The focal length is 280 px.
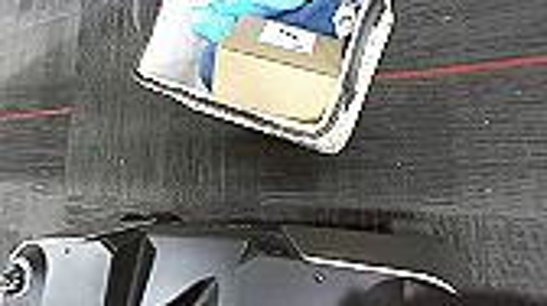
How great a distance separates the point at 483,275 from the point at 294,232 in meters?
0.32

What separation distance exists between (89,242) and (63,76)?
70.0 centimetres

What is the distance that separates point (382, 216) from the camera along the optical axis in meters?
0.51

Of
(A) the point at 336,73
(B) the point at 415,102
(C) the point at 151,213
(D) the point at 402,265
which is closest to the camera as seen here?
(D) the point at 402,265

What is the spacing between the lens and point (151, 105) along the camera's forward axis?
0.73 meters

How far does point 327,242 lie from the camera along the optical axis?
33.5 centimetres

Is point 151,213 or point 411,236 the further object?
point 151,213

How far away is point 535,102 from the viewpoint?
1.441ft

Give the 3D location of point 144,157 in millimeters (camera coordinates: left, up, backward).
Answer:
(306, -6, -721)

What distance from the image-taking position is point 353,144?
53.7 centimetres

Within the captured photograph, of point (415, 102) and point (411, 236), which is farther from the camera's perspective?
point (415, 102)

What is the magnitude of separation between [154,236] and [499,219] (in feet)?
1.75

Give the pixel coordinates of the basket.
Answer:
(346,115)

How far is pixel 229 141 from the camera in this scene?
63.6 centimetres

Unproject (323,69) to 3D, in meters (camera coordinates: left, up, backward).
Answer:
(-0.076, 0.111, -0.369)

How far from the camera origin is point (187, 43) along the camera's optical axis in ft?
1.95

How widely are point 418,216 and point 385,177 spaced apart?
0.08 metres

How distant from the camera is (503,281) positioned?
433 millimetres
